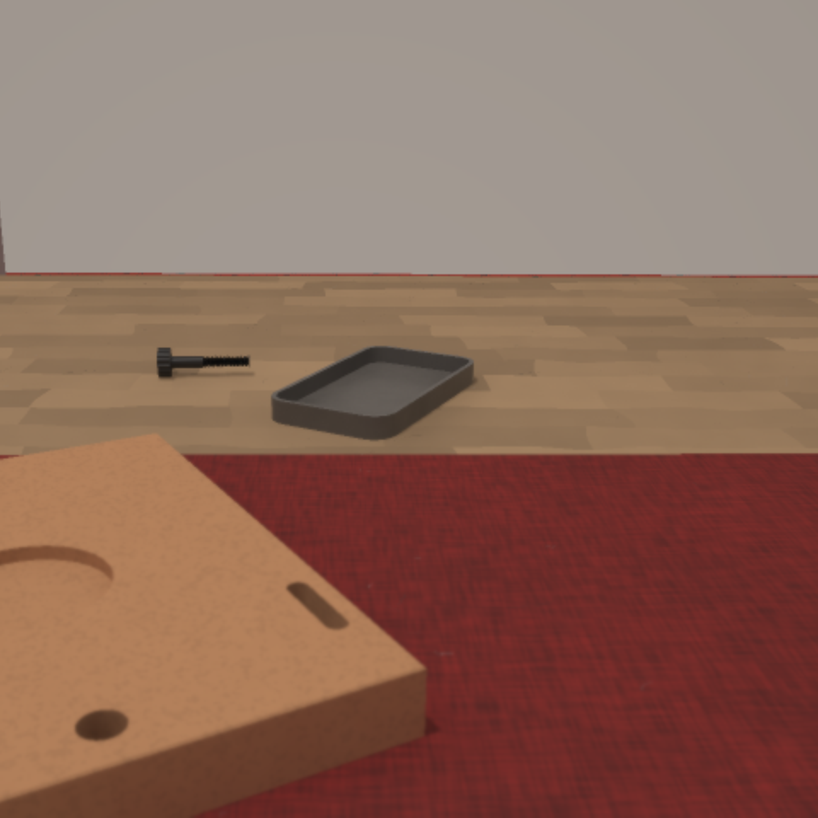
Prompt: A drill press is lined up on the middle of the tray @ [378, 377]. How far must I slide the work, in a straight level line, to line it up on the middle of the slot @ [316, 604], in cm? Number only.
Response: 23

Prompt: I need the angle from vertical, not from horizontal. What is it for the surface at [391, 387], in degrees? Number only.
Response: 90

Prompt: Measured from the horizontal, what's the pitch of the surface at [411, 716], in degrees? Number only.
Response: 90

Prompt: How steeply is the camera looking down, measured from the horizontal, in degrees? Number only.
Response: 18

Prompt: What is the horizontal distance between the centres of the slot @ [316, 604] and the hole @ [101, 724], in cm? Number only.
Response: 6

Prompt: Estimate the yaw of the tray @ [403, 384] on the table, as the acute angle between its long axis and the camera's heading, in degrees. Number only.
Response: 25

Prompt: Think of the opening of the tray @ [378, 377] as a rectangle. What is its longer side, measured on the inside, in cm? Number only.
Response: 10

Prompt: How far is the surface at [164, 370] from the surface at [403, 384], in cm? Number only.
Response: 11

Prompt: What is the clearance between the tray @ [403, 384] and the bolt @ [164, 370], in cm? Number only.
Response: 4

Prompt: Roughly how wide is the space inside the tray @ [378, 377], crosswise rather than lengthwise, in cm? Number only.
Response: 5

